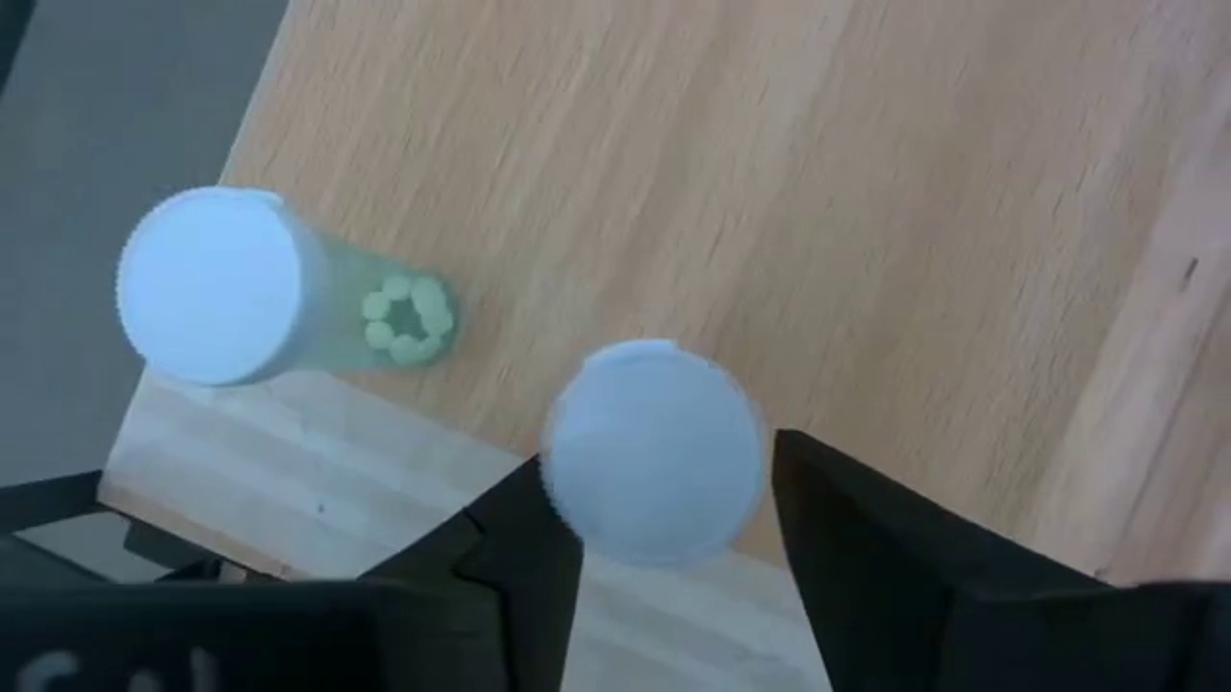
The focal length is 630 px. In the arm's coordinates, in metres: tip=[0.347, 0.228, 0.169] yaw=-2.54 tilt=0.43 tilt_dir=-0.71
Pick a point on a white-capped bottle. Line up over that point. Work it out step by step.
White-capped bottle: at (651, 456)
Where the gripper would land: (679, 460)
Offset right in the picture ≈ -0.002 m
Offset up in the picture ≈ 0.004 m
Picture right, in the arm's axes = (cos(yaw), sin(yaw)) = (cos(-2.54), sin(-2.54)) = (-0.824, -0.566)
Picture up, in the arm's axes = (-sin(yaw), cos(yaw)) = (0.566, -0.824)
Move = offset right × picture right + offset up × picture up = -0.002 × (-0.824, -0.566) + 0.004 × (0.566, -0.824) = (0.004, -0.002) m
New position = tip + move = (0.347, 0.228) + (0.004, -0.002) = (0.351, 0.226) m
Distance to move = √(0.004² + (-0.002)²) = 0.004 m
Lined up before moving (within 0.02 m)? 0.004 < 0.02, so yes
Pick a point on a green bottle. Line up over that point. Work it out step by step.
Green bottle: at (260, 298)
Where the gripper would land: (679, 460)
Offset right in the picture ≈ -0.053 m
Offset up in the picture ≈ 0.024 m
Picture right, in the arm's axes = (cos(yaw), sin(yaw)) = (cos(-2.54), sin(-2.54)) = (-0.824, -0.566)
Picture up, in the arm's axes = (-sin(yaw), cos(yaw)) = (0.566, -0.824)
Move = offset right × picture right + offset up × picture up = -0.053 × (-0.824, -0.566) + 0.024 × (0.566, -0.824) = (0.057, 0.010) m
New position = tip + move = (0.347, 0.228) + (0.057, 0.010) = (0.404, 0.238) m
Distance to move = √(0.057² + 0.010²) = 0.058 m
Lined up before moving (within 0.02 m)? 0.058 ≥ 0.02, so no
